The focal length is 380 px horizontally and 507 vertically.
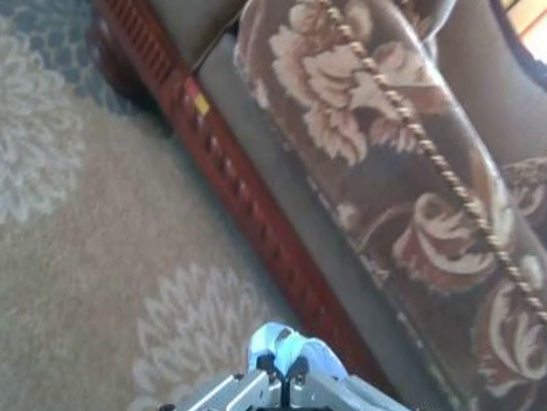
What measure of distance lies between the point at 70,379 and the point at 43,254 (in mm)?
137

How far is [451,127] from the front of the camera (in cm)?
57.4

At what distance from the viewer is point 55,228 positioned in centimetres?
53.4

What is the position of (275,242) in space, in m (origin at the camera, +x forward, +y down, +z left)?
(0.719, 0.054, -0.003)

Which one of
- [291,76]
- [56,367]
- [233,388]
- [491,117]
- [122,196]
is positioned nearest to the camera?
[233,388]

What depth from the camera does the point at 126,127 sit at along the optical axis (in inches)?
29.85

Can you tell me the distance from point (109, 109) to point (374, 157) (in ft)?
1.67

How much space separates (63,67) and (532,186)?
1.20m

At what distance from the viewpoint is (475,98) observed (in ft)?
4.20

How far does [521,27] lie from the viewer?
1.73m

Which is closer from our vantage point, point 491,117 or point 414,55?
point 414,55

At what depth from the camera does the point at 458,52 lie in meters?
1.27

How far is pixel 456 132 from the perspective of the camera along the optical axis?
575mm

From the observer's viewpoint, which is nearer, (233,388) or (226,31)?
(233,388)

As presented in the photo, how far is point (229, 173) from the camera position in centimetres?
71.3

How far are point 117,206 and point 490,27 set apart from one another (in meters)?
1.25

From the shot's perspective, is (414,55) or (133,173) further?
(133,173)

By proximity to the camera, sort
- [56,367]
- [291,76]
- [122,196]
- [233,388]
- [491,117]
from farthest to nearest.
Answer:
[491,117]
[122,196]
[291,76]
[56,367]
[233,388]

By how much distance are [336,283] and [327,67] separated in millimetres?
308

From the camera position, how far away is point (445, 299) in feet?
1.91

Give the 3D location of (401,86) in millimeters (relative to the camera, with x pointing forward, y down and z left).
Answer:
(560, -128, -183)

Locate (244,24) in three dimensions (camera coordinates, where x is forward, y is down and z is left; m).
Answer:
(0.590, -0.206, 0.044)

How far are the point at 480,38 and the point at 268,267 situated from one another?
39.65 inches
